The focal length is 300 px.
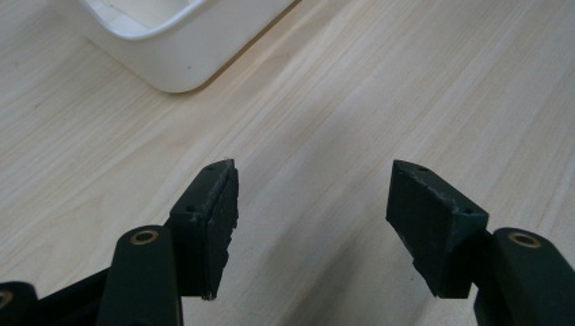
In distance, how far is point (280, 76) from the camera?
0.574 ft

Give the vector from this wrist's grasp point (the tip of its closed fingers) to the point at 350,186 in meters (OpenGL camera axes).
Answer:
(0.020, -0.004, -0.027)

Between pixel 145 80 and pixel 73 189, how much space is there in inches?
2.82

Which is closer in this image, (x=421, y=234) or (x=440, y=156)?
(x=421, y=234)

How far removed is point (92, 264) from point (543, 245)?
0.552 feet

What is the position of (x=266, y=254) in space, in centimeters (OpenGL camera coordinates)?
(-0.9, -4.1, -13.1)

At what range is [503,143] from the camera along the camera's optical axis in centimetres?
14.1

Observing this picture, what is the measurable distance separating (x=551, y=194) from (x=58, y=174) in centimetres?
24.6

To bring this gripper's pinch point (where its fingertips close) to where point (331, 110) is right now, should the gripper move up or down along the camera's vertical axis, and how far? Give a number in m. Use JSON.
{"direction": "up", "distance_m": 0.036}

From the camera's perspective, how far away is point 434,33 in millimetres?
176

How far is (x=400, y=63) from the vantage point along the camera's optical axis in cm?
16.9

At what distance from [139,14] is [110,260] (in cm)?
17.3

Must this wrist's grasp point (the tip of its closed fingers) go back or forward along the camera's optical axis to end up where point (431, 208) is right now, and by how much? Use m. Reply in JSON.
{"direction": "back", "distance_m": 0.037}

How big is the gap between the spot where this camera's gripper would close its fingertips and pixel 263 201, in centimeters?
3.7

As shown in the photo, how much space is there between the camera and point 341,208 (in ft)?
0.448

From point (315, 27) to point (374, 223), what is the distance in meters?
0.130

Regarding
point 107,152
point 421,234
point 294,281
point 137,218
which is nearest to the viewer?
point 421,234

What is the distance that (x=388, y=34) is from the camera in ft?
0.590

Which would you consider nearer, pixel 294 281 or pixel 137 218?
pixel 294 281

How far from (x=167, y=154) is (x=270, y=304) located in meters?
0.095

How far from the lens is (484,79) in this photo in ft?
0.516

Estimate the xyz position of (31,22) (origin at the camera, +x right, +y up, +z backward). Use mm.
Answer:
(-201, 111, -230)

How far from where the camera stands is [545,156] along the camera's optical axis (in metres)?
0.135

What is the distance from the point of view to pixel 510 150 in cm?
13.9

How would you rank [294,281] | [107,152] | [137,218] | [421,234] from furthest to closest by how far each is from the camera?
[107,152] → [137,218] → [294,281] → [421,234]

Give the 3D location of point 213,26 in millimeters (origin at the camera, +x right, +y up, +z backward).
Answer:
(-38, 69, -149)

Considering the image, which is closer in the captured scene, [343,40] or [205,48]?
[205,48]
